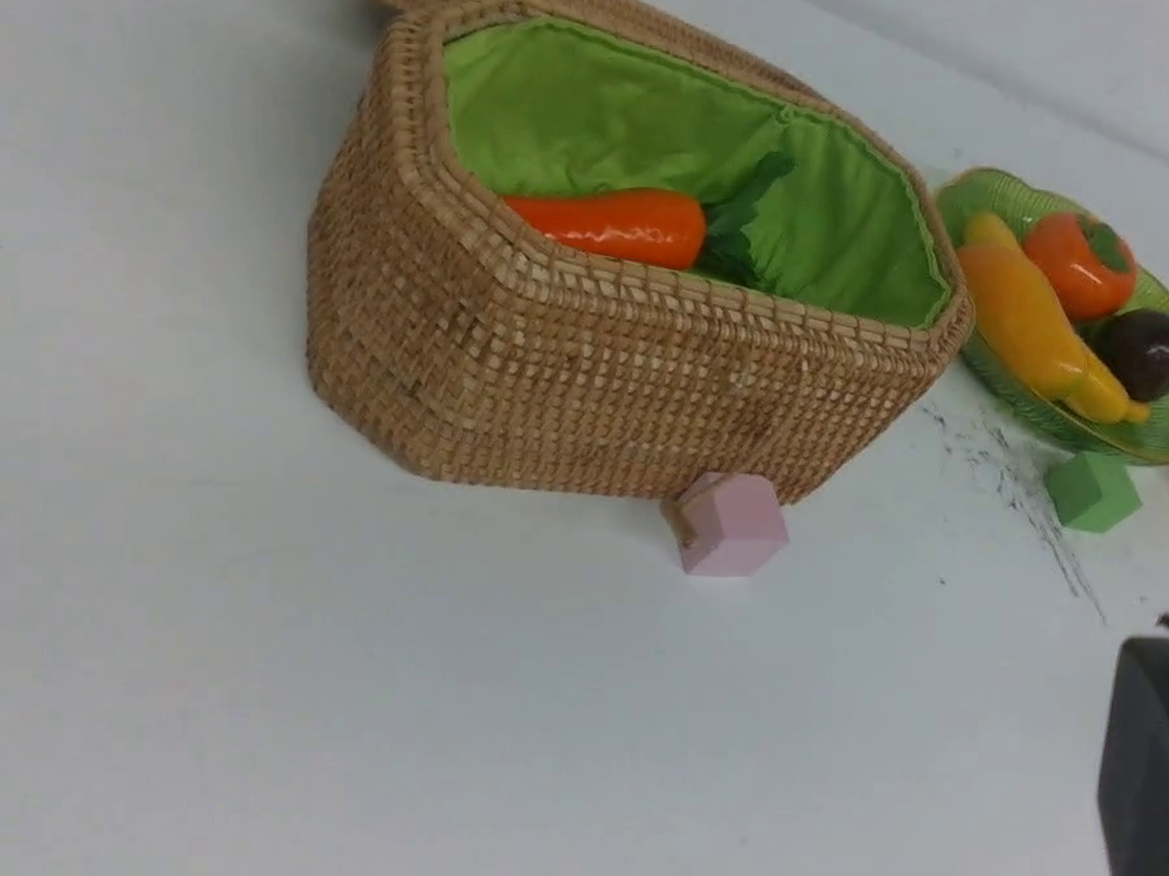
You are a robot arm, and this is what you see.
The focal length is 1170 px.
Quick one: is the pink cube at <731, 510> under 2 centimetres wide? Answer yes or no. -> no
the depth at the basket at <540, 367>, in centimeters? Roughly is fine. Spell it out. -> forty-four centimetres
For the log: distance between the basket at <540, 367> and the pink cube at <731, 510>, in centimeters? Roughly is fine. Spell it out. -> twelve centimetres
